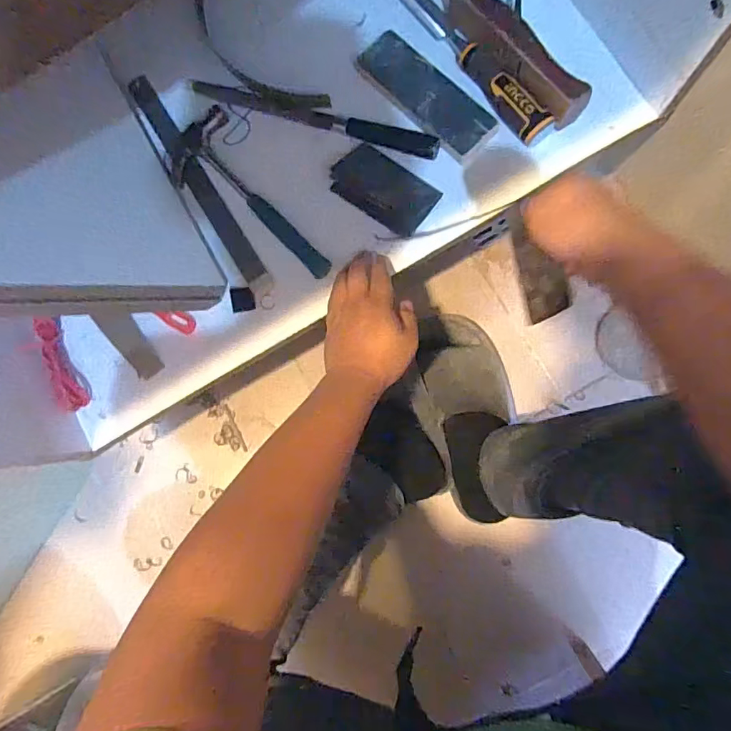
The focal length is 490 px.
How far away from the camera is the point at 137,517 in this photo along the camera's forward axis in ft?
2.500

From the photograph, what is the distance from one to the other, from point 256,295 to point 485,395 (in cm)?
30.8

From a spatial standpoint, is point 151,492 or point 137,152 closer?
point 137,152

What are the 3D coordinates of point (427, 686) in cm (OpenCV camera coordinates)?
(8.0, 41.7, 63.4)

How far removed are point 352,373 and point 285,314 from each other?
0.524 feet

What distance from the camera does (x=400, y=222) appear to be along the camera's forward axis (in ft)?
1.854

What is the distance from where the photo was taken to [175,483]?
75.3 cm

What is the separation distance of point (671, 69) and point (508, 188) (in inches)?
7.41

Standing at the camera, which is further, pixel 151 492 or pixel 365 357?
pixel 151 492

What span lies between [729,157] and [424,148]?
1.017 ft

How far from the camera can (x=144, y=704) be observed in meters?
0.244

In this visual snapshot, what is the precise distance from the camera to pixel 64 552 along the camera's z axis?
29.87 inches

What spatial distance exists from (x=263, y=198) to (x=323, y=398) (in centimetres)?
28.3

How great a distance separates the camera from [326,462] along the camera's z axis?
40.3cm

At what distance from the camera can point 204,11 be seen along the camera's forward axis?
61.8cm

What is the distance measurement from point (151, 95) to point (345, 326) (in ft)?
1.315

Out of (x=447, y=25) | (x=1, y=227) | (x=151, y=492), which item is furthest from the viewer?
(x=151, y=492)

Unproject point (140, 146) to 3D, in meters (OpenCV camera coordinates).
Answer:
(-0.275, -0.267, 0.596)

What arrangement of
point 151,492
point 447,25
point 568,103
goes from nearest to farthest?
point 568,103, point 447,25, point 151,492

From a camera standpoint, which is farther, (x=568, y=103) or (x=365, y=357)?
(x=568, y=103)

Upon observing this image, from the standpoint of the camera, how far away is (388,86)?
57.5 centimetres

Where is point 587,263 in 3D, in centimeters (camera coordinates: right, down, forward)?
(16.5, -7.6, 36.2)

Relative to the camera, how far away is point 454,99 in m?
0.555
